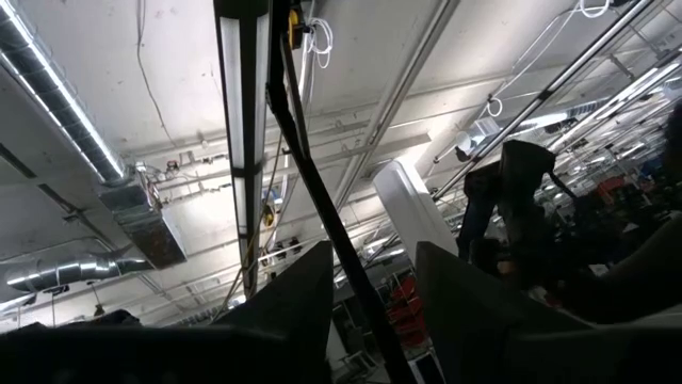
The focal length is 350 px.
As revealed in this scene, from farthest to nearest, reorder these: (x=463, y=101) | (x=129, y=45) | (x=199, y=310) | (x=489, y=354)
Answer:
(x=199, y=310) > (x=463, y=101) > (x=129, y=45) > (x=489, y=354)

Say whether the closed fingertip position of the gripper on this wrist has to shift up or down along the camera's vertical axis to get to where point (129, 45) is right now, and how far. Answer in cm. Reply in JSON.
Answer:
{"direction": "up", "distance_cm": 80.1}

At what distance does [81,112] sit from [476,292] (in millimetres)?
2310

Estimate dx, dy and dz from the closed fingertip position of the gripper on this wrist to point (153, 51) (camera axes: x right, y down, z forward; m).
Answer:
(-1.049, -0.803, 1.762)

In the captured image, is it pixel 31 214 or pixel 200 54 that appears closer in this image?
pixel 200 54

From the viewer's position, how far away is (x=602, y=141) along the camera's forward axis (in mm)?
5091

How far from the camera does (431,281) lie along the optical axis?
89 mm

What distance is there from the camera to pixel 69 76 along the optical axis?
1813 millimetres

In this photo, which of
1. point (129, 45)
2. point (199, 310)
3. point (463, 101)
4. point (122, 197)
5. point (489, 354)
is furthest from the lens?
point (199, 310)

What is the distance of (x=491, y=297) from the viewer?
0.07 metres

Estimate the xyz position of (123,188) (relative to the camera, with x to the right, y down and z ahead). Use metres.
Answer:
(-1.528, -0.047, 2.370)

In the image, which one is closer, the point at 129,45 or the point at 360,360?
the point at 129,45

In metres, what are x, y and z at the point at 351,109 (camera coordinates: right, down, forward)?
(0.063, -0.759, 3.063)

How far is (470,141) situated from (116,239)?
4.20m

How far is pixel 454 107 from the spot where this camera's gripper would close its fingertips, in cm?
398.5

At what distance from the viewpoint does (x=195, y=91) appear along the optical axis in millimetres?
2192

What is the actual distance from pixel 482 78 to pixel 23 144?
3.78 m

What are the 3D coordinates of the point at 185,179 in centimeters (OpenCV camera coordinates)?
(-134.0, -13.0, 291.9)

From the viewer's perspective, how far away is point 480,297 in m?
0.07

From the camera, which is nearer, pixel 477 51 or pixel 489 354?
pixel 489 354

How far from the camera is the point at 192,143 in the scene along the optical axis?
2.57 meters

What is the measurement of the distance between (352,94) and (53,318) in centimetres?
384.0

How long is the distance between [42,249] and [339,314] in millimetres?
3337

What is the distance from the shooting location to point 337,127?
10.315 ft

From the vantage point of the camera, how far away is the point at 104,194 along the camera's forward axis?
2.35 meters

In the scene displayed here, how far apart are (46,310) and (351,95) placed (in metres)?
3.69

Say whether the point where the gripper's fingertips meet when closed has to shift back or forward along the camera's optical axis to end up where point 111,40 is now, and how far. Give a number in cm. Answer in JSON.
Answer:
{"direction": "forward", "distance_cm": 162.3}
